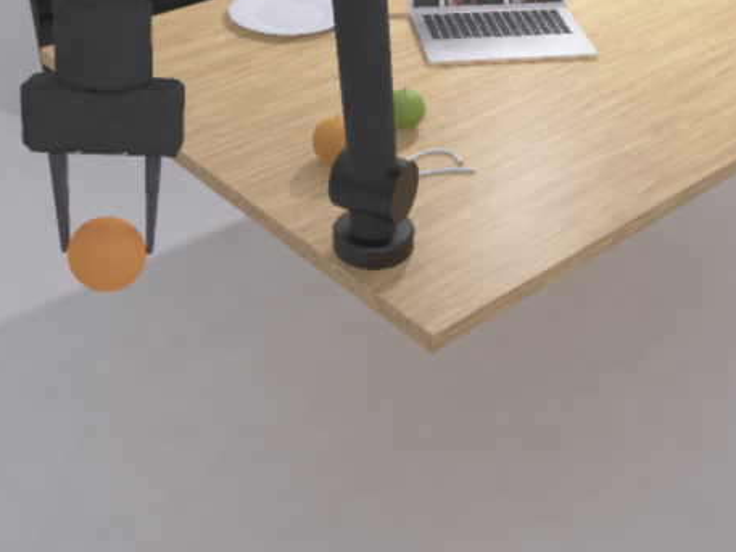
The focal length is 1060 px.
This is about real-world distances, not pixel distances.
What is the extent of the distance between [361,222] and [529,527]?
83.3 centimetres

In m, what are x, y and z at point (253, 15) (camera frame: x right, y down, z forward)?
(-0.216, -0.492, 1.987)

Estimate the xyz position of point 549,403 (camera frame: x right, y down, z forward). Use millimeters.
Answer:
(375, 262, 2174)

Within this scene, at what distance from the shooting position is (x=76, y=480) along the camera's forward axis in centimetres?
201.3

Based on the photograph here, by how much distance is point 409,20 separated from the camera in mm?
1983

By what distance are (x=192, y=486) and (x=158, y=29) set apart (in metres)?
0.85

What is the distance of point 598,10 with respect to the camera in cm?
204.1

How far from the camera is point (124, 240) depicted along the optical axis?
849 millimetres

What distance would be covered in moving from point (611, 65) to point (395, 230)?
69.6 centimetres

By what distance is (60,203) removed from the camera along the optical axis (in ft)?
2.79

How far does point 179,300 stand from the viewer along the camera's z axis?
7.999 ft

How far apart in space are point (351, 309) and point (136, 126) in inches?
63.76

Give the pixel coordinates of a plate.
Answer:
[284, 10]

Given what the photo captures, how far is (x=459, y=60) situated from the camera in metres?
1.83

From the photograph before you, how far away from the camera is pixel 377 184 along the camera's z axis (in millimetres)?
1299
